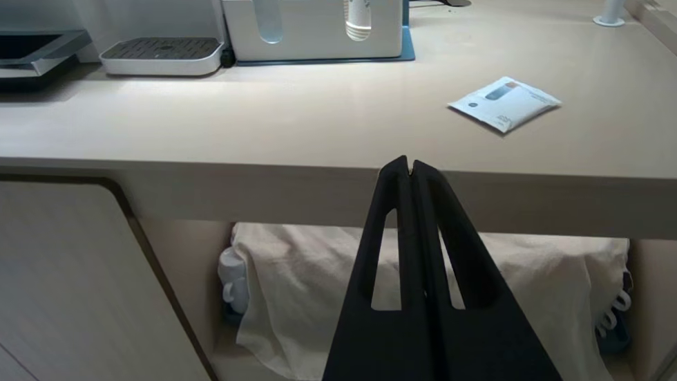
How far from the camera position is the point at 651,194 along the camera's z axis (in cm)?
47.7

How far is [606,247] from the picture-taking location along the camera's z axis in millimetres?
744

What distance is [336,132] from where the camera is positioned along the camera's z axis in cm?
57.4

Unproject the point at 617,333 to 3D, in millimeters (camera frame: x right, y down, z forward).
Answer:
(525, 270, 796)

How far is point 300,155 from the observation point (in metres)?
0.538

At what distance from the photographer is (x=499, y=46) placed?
751mm

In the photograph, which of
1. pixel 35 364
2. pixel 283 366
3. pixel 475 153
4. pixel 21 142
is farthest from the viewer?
pixel 35 364

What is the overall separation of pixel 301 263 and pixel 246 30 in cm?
41.9

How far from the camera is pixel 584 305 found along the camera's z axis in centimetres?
74.4

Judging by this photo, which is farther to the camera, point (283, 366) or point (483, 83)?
point (283, 366)

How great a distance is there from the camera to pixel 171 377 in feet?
2.985

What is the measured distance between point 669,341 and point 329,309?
0.584m

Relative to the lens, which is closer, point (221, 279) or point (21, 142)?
point (21, 142)

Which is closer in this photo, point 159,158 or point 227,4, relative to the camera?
point 159,158

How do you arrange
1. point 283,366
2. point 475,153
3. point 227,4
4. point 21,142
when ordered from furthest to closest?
point 283,366 → point 227,4 → point 21,142 → point 475,153

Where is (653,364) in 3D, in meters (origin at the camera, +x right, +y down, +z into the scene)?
(0.541, 0.300, 0.718)

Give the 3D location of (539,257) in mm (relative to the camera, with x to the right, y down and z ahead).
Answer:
(353, 117, 754)

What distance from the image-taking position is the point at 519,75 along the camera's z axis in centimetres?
66.4

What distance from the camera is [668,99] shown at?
582 millimetres

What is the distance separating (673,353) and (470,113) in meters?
0.526

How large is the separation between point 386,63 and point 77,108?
469 mm

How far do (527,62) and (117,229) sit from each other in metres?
0.666

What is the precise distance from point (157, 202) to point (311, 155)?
22.4 centimetres
